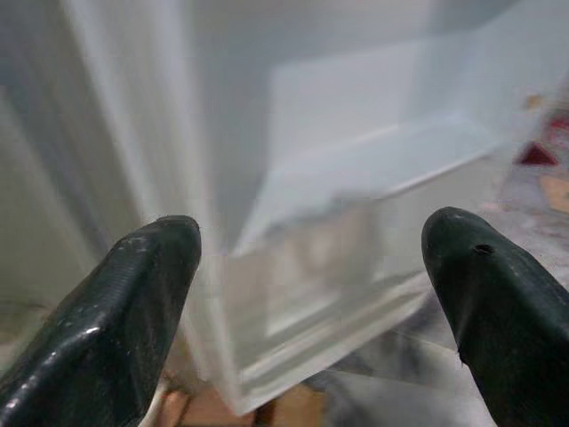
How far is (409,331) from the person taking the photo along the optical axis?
2.986 ft

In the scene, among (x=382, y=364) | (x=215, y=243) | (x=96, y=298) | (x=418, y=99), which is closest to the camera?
(x=96, y=298)

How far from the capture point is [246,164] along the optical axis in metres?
0.296

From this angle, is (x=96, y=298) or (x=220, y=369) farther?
(x=220, y=369)

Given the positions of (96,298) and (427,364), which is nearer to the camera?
(96,298)

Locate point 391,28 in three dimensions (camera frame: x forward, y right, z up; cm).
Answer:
(28.4, 8.1, 14.6)

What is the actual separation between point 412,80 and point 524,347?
321 millimetres

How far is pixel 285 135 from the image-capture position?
0.998ft

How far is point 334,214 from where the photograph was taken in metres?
0.298

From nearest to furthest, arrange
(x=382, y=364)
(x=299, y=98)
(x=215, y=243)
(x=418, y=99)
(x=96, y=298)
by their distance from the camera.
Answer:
(x=96, y=298) → (x=215, y=243) → (x=299, y=98) → (x=418, y=99) → (x=382, y=364)

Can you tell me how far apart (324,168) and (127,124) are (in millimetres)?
179

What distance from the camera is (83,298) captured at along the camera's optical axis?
0.060 m

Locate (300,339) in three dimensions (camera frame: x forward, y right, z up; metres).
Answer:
(0.502, 0.017, -0.174)

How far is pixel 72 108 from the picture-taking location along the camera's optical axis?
207 mm

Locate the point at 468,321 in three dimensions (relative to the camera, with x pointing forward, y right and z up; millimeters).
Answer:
(78, 39, -23)

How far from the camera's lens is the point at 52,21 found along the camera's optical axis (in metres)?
0.181

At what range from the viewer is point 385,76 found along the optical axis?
0.316 meters

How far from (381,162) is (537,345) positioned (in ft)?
0.969

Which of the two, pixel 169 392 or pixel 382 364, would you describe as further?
pixel 382 364

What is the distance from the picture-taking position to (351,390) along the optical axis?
80.6 centimetres

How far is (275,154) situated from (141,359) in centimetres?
25.6

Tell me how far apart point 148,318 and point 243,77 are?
8.35 inches

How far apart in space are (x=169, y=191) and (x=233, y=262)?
95mm
